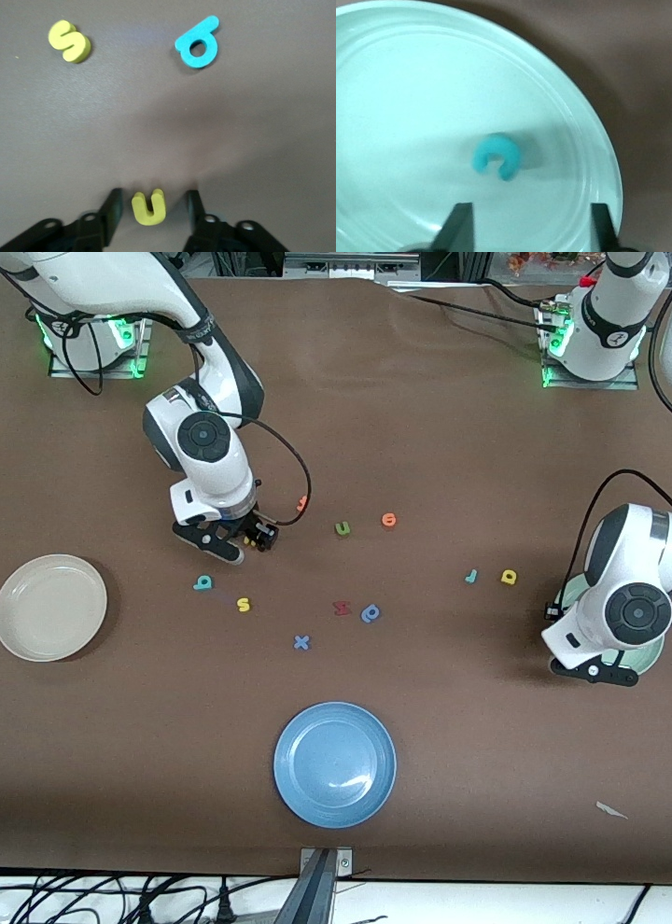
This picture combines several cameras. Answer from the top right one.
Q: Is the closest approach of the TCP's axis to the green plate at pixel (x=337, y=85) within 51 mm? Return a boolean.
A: false
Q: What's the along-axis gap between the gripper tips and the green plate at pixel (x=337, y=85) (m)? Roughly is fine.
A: The green plate at pixel (x=337, y=85): 0.04 m.
